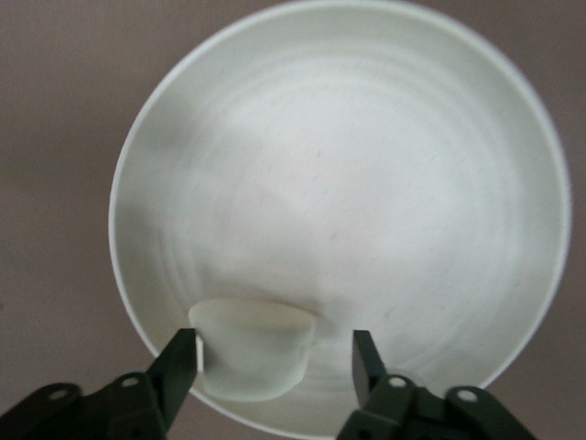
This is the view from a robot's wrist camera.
Question: Determine whether pixel <47, 59> is located at a distance greater than 10 cm from the camera.
Answer: Yes

Question: Along the viewing direction, how far away is pixel <370, 164> (centimeters)?
Answer: Estimated at 16.3 cm.

Question: At what distance from the camera does pixel <445, 288> appear (centimeters)?
Answer: 17.3 cm or so.

Question: How far does pixel <24, 414> lie from the point of view of this shot (centimeters)?
Answer: I'd say 9.5 cm.

Question: I'd like the distance from the camera to pixel <453, 281>. I need it in centimeters.
Answer: Roughly 17.1 cm from the viewpoint.

Question: What's the distance between pixel <370, 164> and pixel <453, 281> (centimeters)?
Answer: About 7.0 cm, straight-line.

Question: At what distance from the camera does pixel <262, 208> appear (centimeters)?
Answer: Estimated at 16.9 cm.

Question: Distance of pixel <169, 236> from the lens (centimeters)?
Answer: Roughly 16.8 cm from the viewpoint.

